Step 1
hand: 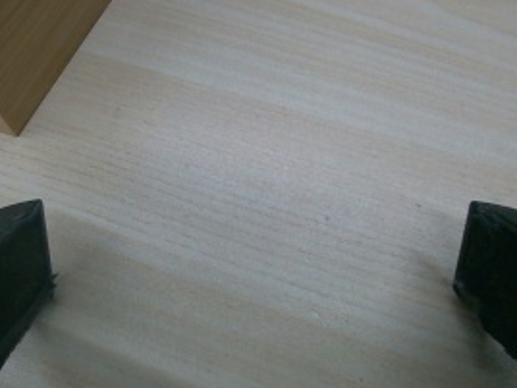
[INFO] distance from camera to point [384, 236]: 11 cm.
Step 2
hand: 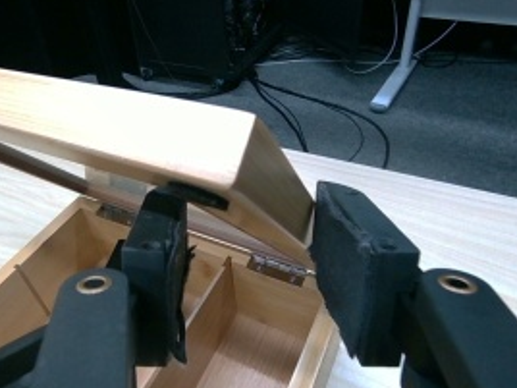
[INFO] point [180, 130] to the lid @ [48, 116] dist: 3 cm.
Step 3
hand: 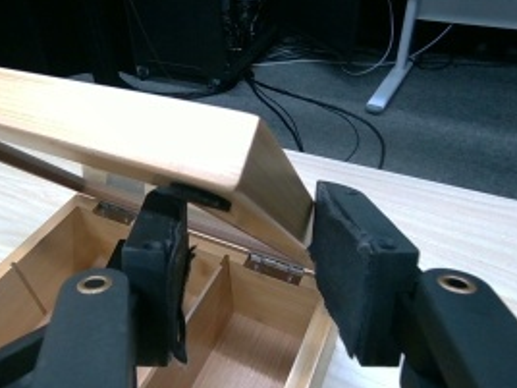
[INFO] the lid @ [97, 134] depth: 8 cm.
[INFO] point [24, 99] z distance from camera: 9 cm.
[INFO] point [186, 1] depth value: 161 cm.
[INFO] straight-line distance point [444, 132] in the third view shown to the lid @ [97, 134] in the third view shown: 170 cm.
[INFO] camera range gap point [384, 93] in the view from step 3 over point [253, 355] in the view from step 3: 142 cm.
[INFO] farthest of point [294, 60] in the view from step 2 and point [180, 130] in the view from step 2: Point [294, 60] in the view from step 2.
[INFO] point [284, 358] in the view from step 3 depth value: 31 cm.
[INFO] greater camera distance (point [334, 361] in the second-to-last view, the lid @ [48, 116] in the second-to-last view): Point [334, 361] in the second-to-last view.
